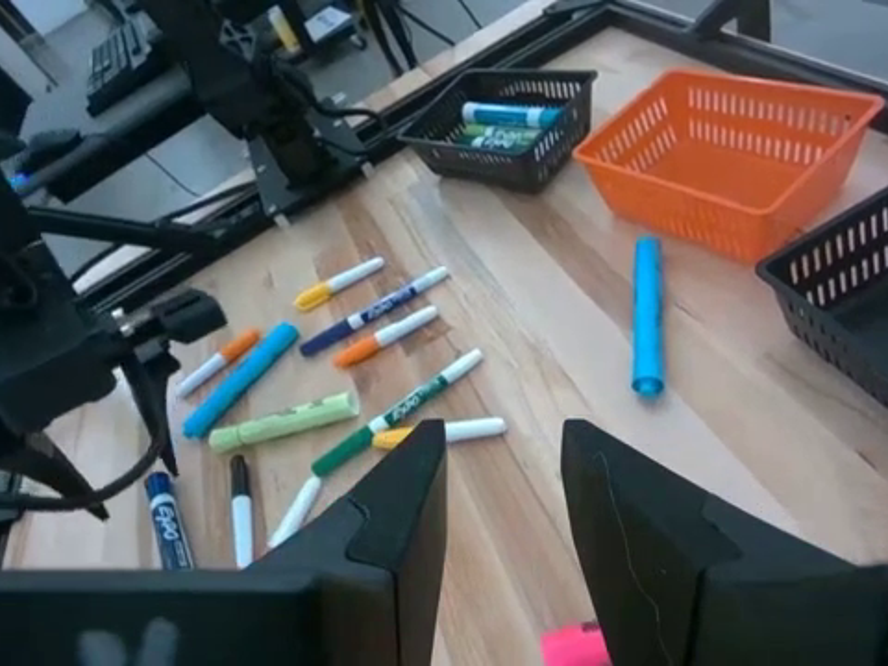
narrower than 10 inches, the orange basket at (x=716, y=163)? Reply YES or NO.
YES
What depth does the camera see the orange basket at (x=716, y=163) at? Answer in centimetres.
about 44.1 centimetres
